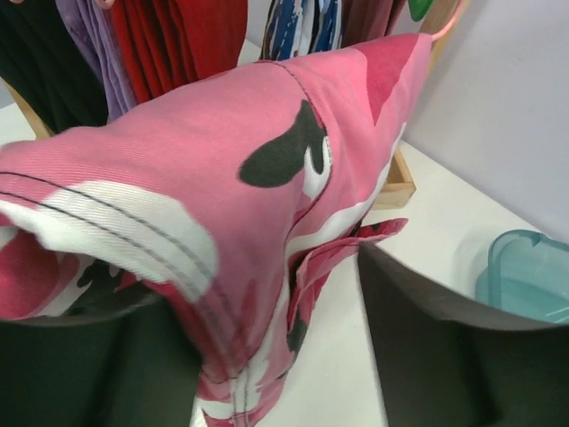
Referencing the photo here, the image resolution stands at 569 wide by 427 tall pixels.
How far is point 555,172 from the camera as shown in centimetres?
55.0

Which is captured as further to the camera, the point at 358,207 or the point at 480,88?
the point at 480,88

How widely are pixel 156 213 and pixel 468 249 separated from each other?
61.1 centimetres

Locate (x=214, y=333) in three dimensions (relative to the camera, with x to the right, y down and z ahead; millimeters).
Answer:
(-23, 40, 118)

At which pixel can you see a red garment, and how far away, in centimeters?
(176, 34), 29.8 centimeters

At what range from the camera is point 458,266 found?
1.877 feet

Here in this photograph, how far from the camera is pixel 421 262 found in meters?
0.564

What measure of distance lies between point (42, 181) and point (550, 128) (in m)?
0.640

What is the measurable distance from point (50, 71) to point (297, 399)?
1.385 ft

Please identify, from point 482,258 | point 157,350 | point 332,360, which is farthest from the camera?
point 482,258

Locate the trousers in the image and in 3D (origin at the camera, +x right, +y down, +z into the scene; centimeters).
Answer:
(221, 151), at (-2.1, -2.1, 11.9)

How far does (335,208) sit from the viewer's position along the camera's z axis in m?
0.177

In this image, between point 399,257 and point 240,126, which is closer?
point 240,126

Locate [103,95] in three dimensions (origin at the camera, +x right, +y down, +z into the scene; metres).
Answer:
(-0.173, -0.114, 0.338)

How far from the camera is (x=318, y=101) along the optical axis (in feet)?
0.547

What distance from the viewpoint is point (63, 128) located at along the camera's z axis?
0.332m

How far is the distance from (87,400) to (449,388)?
0.223 ft

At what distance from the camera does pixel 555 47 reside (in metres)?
0.459

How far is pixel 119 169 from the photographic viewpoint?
0.098 meters
